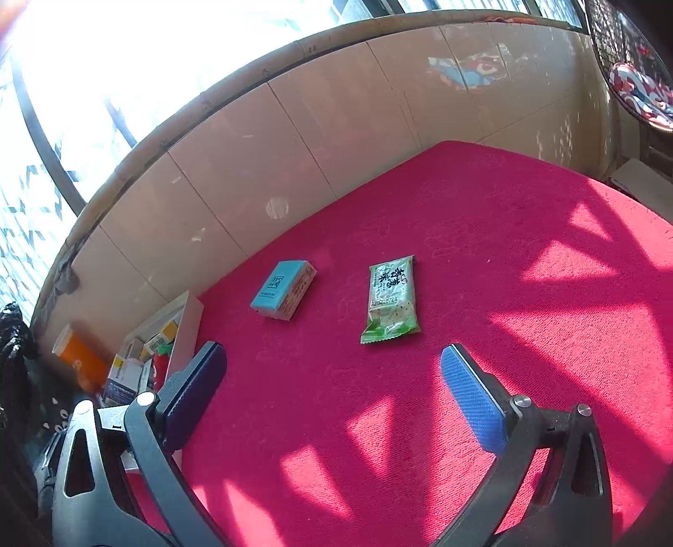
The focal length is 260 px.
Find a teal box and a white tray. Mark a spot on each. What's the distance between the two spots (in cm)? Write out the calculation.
Teal box: pixel (283, 288), depth ≈ 28.4 cm
White tray: pixel (187, 333), depth ≈ 34.1 cm
Offset across the image ≈ 17.9 cm
Depth offset = 34.1 - 28.4 = 5.7 cm
Total distance = sqrt(offset across the image^2 + depth offset^2) = sqrt(17.9^2 + 5.7^2) = 18.8 cm
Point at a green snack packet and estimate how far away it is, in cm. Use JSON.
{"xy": [390, 298], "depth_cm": 22.5}
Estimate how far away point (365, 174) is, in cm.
45.2
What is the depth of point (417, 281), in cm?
23.7
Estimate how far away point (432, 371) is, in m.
0.17
